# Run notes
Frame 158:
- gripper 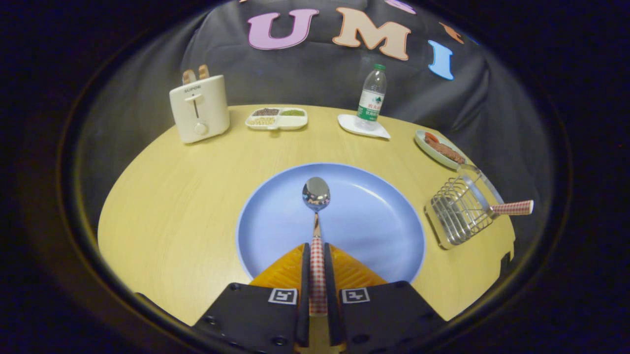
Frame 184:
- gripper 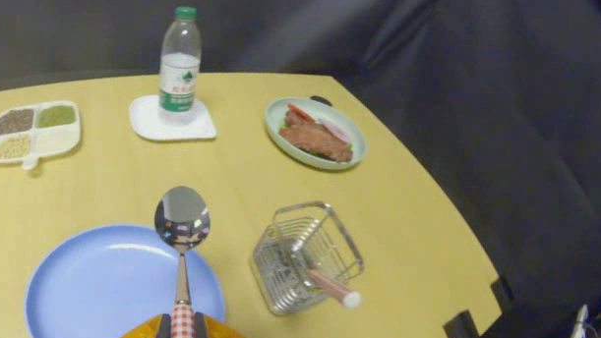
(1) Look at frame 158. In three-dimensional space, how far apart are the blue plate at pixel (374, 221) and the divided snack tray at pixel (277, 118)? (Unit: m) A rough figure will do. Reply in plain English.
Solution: Approximately 0.34 metres.
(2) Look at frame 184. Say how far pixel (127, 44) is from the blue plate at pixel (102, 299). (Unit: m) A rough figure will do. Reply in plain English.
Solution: Close to 0.64 metres.
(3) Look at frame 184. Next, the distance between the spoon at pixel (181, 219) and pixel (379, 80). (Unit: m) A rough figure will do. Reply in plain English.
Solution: About 1.00 metres, straight-line.
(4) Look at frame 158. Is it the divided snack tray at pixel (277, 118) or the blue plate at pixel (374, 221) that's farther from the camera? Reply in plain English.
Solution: It would be the divided snack tray.
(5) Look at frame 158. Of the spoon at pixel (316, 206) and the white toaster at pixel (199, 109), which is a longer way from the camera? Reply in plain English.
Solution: I think the white toaster.
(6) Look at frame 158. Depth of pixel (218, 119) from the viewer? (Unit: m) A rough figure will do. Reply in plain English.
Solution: About 0.27 metres from the camera.
